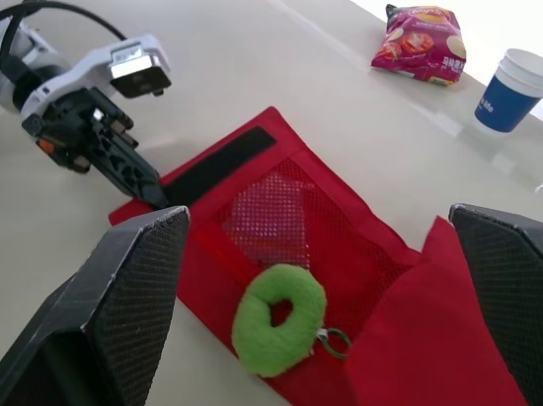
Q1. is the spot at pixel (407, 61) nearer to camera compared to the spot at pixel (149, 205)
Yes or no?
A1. No

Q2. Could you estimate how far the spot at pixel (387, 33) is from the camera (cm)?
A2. 64.3

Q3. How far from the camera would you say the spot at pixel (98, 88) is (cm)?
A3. 30.2

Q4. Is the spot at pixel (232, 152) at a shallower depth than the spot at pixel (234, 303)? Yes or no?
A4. No

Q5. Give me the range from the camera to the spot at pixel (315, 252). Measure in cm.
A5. 31.6

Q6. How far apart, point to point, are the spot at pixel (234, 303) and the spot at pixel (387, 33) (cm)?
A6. 56.3

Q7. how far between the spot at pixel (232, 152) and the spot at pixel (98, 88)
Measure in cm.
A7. 12.6

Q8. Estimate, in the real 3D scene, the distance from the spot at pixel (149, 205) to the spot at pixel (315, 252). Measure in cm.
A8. 14.1

